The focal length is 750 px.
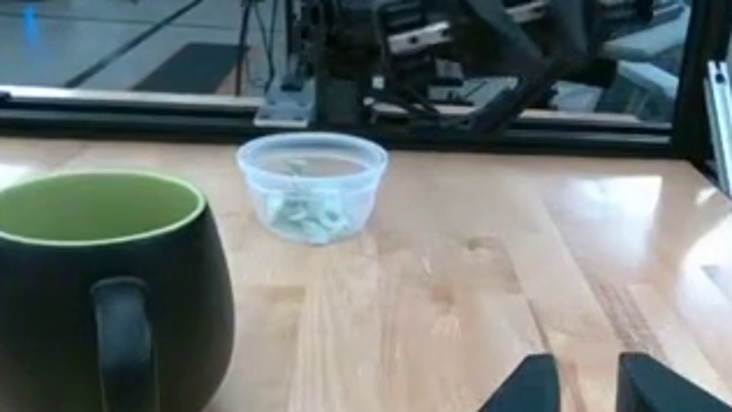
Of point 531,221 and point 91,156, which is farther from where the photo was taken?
point 91,156

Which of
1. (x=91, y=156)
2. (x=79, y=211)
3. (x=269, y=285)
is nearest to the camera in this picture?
(x=79, y=211)

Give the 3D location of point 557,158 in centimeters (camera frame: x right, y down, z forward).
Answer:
(20.1, -5.0, 76.8)

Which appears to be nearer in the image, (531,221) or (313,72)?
(531,221)

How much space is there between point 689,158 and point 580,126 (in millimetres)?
127

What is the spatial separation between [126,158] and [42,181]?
36.7 cm

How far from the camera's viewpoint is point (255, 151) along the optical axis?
60.7 cm

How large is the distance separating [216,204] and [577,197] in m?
0.311

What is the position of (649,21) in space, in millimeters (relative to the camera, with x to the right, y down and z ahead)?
(194, -127, 493)

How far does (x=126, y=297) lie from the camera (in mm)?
303

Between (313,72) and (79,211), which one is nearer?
(79,211)

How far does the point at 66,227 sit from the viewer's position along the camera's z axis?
14.33 inches

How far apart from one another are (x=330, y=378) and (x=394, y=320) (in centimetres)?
7.1

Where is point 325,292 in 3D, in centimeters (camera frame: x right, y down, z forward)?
(-2.3, 5.6, 49.2)

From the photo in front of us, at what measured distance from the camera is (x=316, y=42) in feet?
2.368

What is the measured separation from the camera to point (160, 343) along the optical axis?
0.321 meters

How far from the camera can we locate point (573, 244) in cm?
56.7

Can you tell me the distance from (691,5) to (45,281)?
26.99 inches

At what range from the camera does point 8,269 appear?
0.310 m

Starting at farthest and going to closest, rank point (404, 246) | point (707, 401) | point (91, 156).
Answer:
1. point (91, 156)
2. point (404, 246)
3. point (707, 401)

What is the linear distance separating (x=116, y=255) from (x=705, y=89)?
2.142 ft

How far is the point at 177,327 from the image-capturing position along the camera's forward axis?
326 mm

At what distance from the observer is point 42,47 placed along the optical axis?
4028mm
